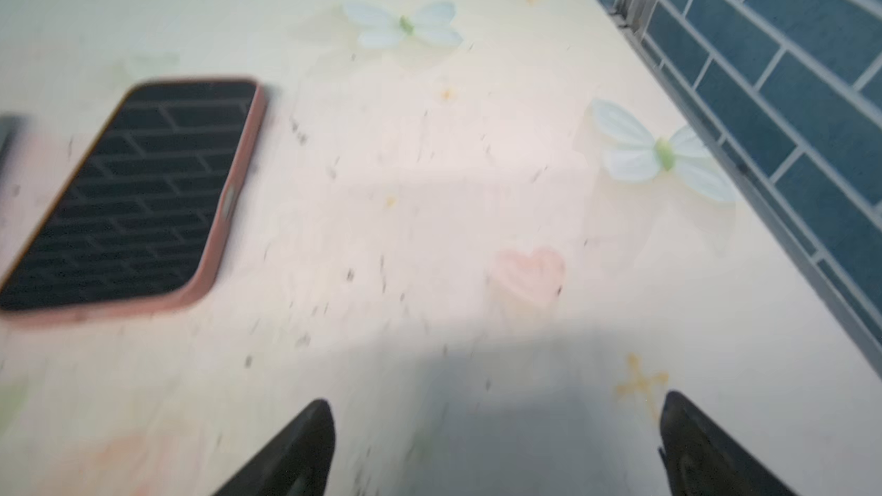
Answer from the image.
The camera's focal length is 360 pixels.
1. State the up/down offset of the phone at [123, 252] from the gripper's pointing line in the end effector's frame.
Up: 0.002 m.
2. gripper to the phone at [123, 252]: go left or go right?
Left.
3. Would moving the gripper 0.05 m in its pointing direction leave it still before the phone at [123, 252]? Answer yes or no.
Yes.
